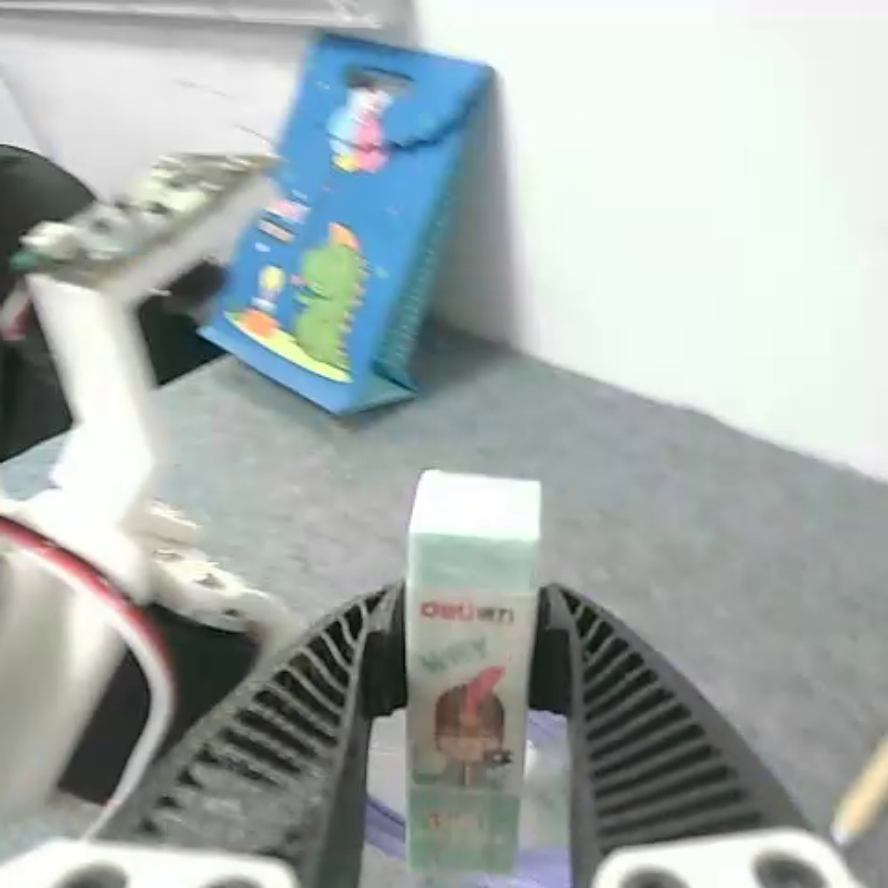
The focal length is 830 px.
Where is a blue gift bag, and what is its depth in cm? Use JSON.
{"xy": [350, 222], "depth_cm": 62.3}
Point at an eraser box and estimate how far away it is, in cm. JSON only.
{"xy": [472, 724], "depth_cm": 12.0}
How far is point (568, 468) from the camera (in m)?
0.53
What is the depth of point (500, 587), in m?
0.11
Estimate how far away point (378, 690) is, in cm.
10.9
